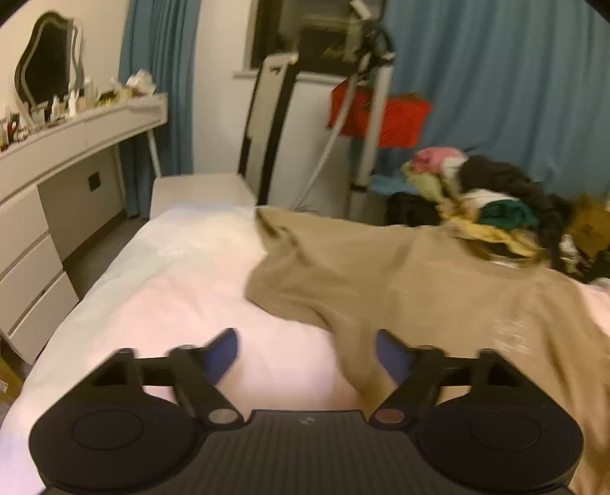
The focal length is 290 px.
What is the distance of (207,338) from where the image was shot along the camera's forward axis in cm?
25.7

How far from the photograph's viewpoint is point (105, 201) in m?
1.351

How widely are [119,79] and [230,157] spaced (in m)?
0.868

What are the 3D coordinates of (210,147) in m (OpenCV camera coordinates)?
(-0.554, -0.670, 1.468)

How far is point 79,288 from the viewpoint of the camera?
41.87 inches

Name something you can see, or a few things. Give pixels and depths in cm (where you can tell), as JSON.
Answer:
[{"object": "red bag", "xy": [403, 122], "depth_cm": 86.3}, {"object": "pale pink bed cover", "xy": [172, 297], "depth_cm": 28.3}, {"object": "tan T-shirt", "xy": [400, 282], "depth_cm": 34.1}, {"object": "white dresser", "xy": [55, 169]}]

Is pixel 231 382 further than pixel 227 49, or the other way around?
pixel 227 49

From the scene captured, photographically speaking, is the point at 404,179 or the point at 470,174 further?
the point at 404,179

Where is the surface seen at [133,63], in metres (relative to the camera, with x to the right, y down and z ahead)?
(-0.954, -1.107, 1.042)

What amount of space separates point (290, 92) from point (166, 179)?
0.663 metres

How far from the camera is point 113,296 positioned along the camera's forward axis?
27.7cm

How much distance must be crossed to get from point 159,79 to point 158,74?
0.029 meters

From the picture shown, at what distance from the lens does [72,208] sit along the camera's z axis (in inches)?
42.79

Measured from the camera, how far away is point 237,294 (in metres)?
0.304

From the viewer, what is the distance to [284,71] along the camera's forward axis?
72.3 cm

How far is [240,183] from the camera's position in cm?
109.7

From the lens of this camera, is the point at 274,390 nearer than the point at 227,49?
Yes

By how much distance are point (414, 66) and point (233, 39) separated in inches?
35.47
